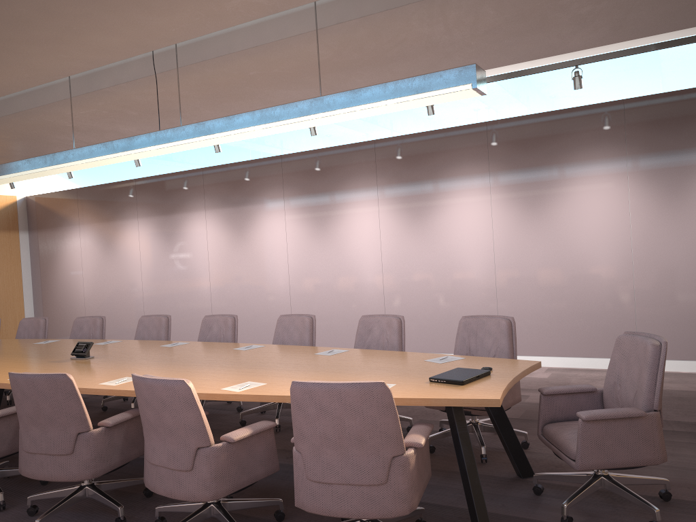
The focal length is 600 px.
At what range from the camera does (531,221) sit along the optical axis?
286 inches

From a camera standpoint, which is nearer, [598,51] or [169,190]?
[598,51]

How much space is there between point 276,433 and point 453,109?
494cm

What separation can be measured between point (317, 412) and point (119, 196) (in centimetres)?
908

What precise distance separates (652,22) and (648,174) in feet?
8.27

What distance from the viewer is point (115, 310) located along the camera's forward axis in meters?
10.9

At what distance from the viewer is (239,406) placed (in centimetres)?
600

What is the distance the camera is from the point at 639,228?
22.0 ft

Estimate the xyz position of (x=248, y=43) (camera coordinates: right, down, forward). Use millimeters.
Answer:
(-746, -1627, 4517)

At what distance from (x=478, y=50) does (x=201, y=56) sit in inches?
87.6

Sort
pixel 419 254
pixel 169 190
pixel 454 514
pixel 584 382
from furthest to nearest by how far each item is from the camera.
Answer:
pixel 169 190
pixel 419 254
pixel 584 382
pixel 454 514

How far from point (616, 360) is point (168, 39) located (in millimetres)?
3628

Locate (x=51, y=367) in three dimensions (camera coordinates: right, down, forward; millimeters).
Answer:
(-2387, 856, 4850)

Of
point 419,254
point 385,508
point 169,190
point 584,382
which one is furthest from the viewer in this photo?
point 169,190

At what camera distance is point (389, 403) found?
2.67 m

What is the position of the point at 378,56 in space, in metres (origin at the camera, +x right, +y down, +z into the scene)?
(0.24, -1.66, 4.88)

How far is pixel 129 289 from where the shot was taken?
35.1 ft

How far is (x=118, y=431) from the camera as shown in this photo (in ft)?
11.9

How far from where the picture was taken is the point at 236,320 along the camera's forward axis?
6.20 meters

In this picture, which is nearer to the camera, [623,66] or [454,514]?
[454,514]

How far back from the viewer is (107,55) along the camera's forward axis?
4475mm

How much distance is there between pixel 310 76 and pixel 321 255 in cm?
375

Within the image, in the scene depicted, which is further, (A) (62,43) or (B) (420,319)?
(B) (420,319)
